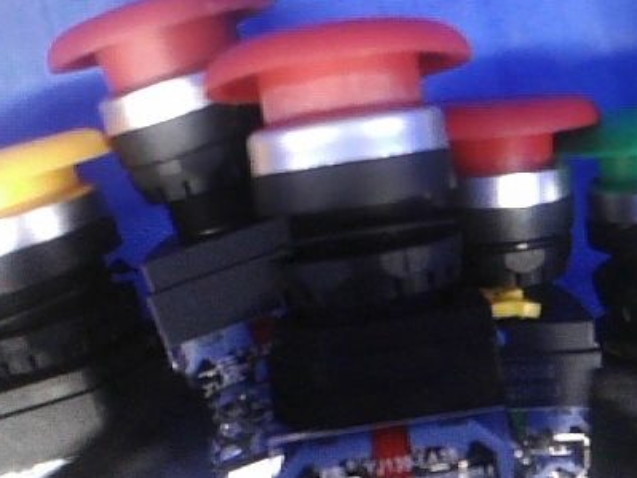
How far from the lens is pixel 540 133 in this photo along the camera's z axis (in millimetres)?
123

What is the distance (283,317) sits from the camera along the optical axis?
114mm

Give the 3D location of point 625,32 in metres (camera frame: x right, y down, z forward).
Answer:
(0.061, -0.041, 0.153)

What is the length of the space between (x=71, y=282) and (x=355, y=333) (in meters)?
0.06

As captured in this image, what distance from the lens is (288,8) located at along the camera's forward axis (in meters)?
0.15

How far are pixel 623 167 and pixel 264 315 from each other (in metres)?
0.07

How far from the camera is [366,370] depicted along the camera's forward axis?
104mm

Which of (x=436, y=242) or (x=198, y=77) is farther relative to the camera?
(x=198, y=77)

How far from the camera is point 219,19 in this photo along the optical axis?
0.415 ft

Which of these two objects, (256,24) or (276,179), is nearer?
(276,179)

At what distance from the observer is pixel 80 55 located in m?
0.13

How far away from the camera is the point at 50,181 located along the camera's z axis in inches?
5.15

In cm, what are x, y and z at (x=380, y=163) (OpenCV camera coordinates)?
(0.8, -1.0, 10.3)

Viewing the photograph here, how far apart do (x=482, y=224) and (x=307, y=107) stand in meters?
0.04

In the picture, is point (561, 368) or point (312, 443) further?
point (561, 368)

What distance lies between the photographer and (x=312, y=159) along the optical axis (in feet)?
0.34

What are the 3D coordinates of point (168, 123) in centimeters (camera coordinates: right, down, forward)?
(-2.4, -1.8, 12.9)

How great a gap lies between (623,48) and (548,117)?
0.141ft

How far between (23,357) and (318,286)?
2.25 inches

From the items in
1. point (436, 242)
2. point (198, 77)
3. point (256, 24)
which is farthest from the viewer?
point (256, 24)

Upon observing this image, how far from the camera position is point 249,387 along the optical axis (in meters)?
0.13

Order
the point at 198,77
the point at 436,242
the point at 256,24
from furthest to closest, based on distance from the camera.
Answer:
the point at 256,24, the point at 198,77, the point at 436,242

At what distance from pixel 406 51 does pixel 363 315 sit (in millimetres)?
36
